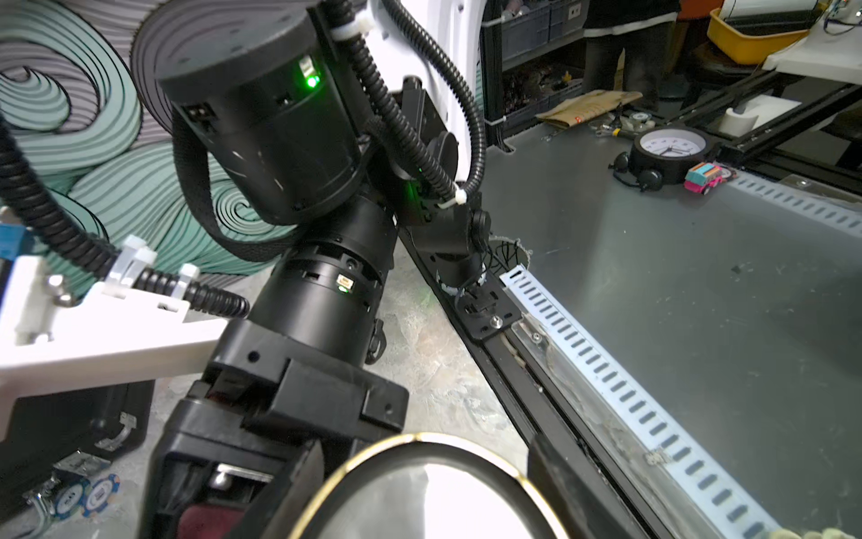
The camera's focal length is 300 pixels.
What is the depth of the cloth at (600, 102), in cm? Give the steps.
Real size ≈ 21.5 cm
Edge pixels: (544, 121), (632, 92)
Apparent size = √((632 - 544)² + (121 - 92)²) = 93 px
Distance from the camera = focal length · real size / apparent size = 300 · 21.5 / 93 = 69.4 cm
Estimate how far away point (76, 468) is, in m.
0.352
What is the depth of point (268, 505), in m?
0.067
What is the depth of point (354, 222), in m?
0.156
